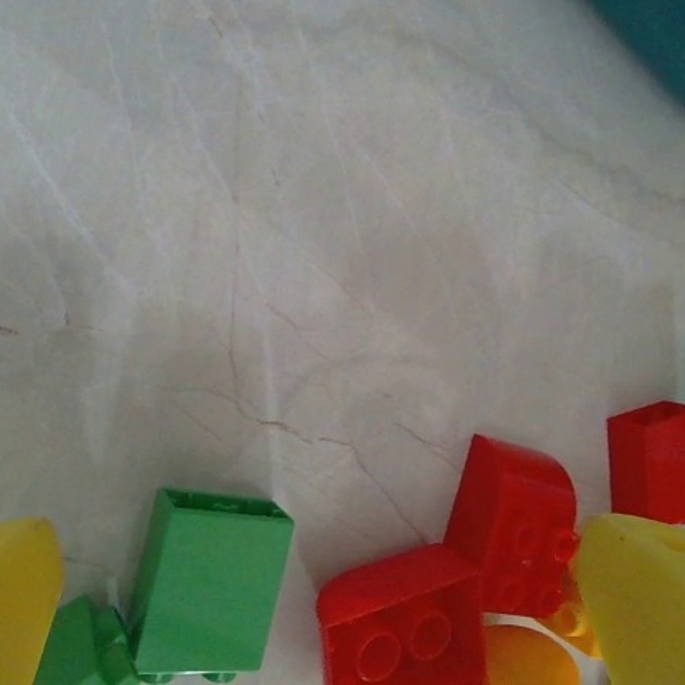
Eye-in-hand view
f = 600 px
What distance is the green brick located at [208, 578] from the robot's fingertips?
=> The gap is 0.056 metres.
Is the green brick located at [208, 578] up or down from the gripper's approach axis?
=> Move down.
